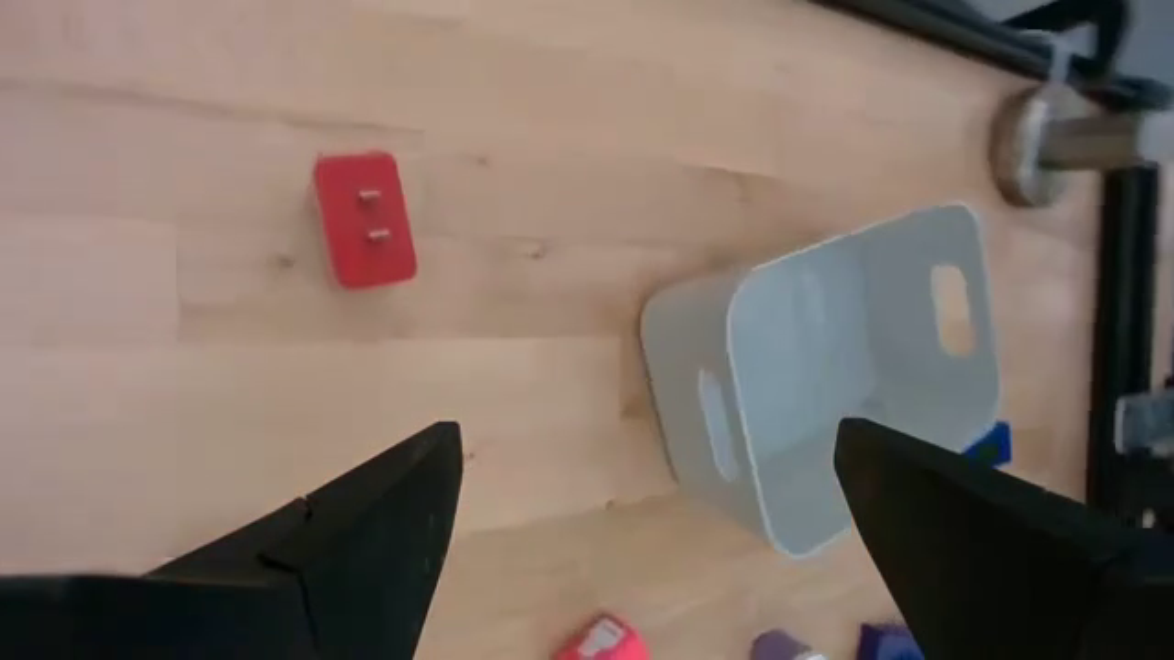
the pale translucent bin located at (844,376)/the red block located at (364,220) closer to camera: the red block
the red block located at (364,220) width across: 2.7 centimetres
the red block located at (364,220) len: 4.3 centimetres
